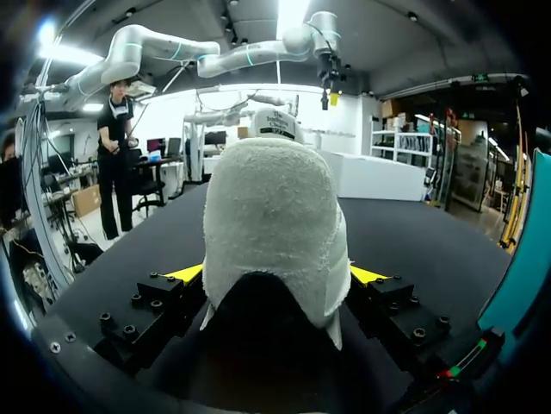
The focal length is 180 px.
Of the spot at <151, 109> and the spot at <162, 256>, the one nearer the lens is the spot at <162, 256>.
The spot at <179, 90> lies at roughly three thousand seven hundred sixty-nine millimetres from the camera.
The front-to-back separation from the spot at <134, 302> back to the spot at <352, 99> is four thousand thirty-seven millimetres.
